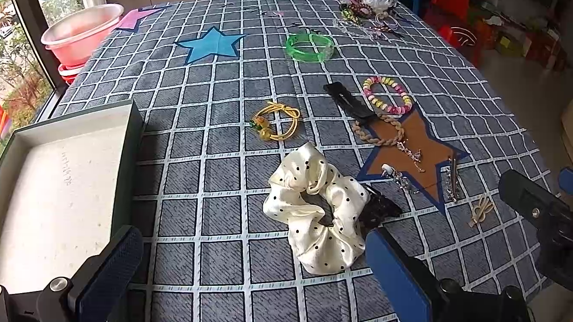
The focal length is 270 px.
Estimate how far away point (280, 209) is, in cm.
19.9
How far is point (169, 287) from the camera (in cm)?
18.2
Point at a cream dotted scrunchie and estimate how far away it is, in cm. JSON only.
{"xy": [325, 251], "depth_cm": 17.9}
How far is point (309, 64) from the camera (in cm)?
36.2
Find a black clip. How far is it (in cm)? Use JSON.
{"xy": [358, 110], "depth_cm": 28.7}
